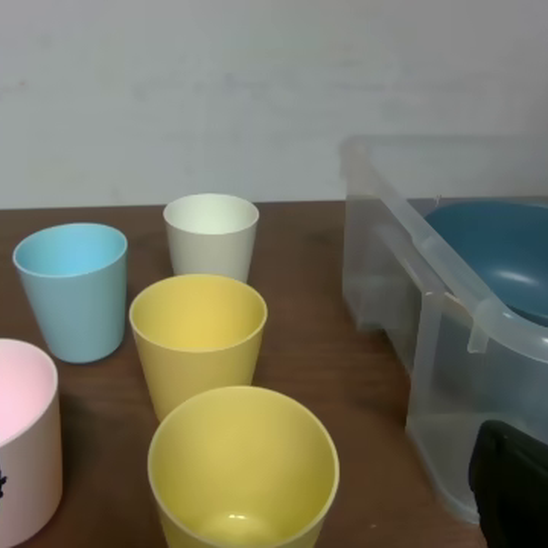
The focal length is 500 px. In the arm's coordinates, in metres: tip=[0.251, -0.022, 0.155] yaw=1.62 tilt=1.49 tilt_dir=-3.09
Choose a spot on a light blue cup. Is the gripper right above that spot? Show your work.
Light blue cup: at (72, 286)
Spot straight below the gripper: below the picture
Error right in the picture ≈ -0.092 m
Error up in the picture ≈ 0.199 m
Picture right, in the arm's axes = (cos(yaw), sin(yaw)) = (cos(1.62), sin(1.62)) = (-0.049, 0.999)
Picture up, in the arm's axes = (-sin(yaw), cos(yaw)) = (-0.999, -0.049)
Move = error right × picture right + error up × picture up = -0.092 × (-0.049, 0.999) + 0.199 × (-0.999, -0.049) = (-0.194, -0.102) m
Goal = tip + move = (0.251, -0.022) + (-0.194, -0.102) = (0.057, -0.124) m
Length of the move = √((-0.194)² + (-0.102)²) = 0.219 m
Lined up (within 0.02 m)? 0.219 ≥ 0.02, so no
